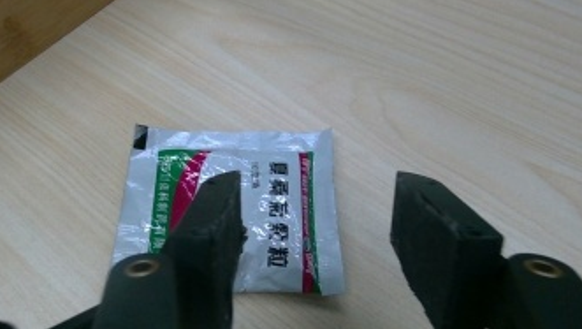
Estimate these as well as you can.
(1) Compare the depth of the surface at (81,229) and the surface at (97,30); which is closer to the camera? Reply in plain English.
Solution: Between the surface at (97,30) and the surface at (81,229), the nearer to the camera turns out to be the surface at (81,229).
(2) Compare the depth of the surface at (528,219) and the surface at (496,122); which is closer to the camera? Reply in plain English.
Solution: Between the surface at (496,122) and the surface at (528,219), the nearer to the camera turns out to be the surface at (528,219).
(3) Distance of the surface at (81,229) relative to the surface at (496,122)? (Unit: inches) Reply in plain English.
Solution: The vector from the surface at (496,122) to the surface at (81,229) has a length of 7.2 in.
(4) Need depth of the surface at (16,183) from the camera. (Unit: inches) Reply in plain English.
Solution: From the viewpoint of this photo, the surface at (16,183) is 6.4 in away.
